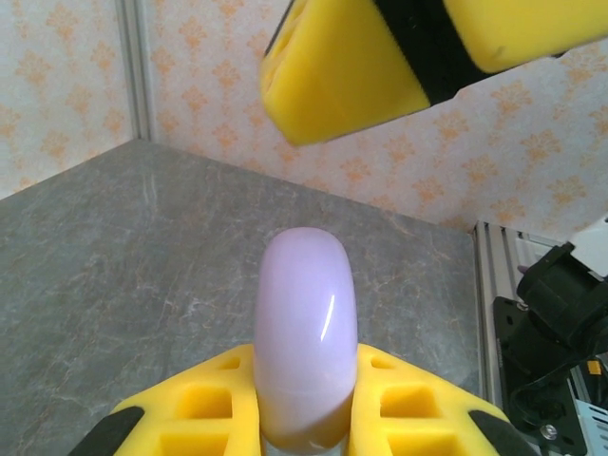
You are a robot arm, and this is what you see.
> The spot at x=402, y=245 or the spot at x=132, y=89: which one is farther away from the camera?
the spot at x=132, y=89
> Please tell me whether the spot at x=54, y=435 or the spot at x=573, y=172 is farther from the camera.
the spot at x=573, y=172
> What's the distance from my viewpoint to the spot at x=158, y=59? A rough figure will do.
0.75 m
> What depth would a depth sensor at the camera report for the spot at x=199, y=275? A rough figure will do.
0.48 m
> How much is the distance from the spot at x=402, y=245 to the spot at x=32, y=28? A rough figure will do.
0.66 m
